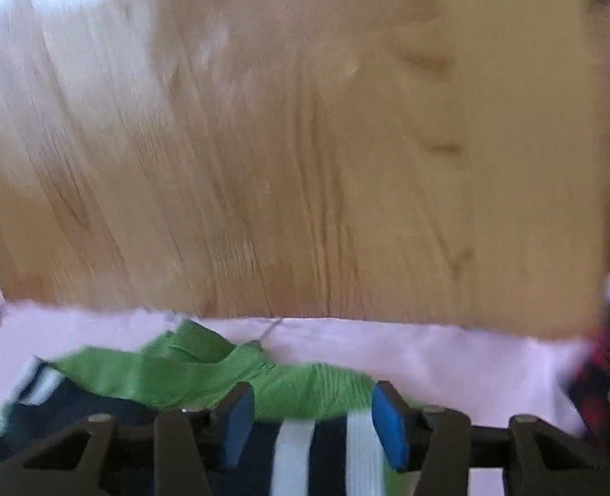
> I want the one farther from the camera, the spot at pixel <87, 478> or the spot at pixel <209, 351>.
The spot at pixel <209, 351>.
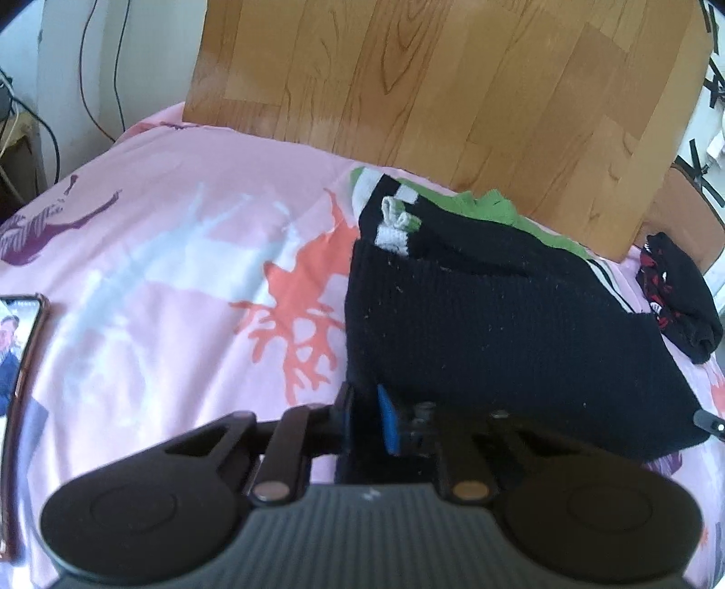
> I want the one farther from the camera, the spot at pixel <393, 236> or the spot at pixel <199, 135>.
The spot at pixel <199, 135>.
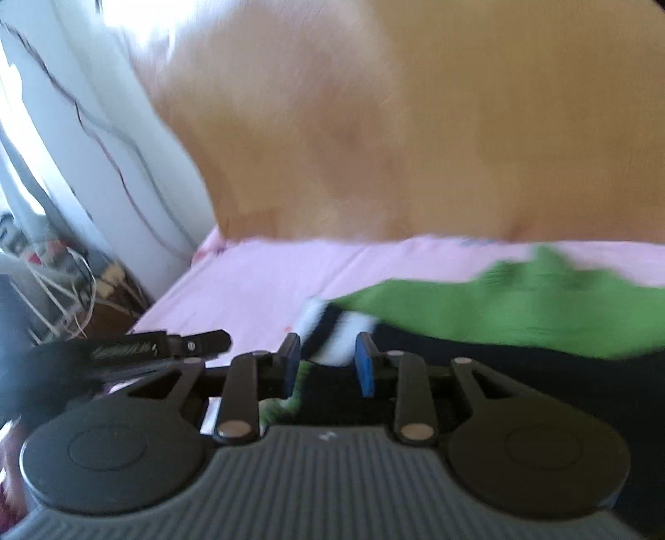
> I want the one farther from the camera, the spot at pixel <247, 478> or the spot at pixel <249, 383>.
The spot at pixel <249, 383>.
